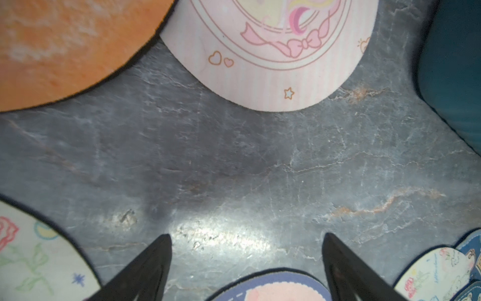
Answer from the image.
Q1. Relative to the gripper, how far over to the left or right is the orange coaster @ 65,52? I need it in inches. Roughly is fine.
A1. 3 in left.

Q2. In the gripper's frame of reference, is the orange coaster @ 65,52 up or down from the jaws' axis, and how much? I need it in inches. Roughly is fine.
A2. 4 in up.

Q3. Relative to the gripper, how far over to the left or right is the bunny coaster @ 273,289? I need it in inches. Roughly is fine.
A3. 1 in right.

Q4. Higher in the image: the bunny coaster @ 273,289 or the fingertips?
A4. The fingertips.

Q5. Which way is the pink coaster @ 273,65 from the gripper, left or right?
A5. Right.

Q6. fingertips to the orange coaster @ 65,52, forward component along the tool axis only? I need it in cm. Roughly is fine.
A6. 3 cm.

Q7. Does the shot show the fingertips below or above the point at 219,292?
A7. Above.

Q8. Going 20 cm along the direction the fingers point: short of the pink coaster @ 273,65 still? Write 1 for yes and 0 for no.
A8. 0

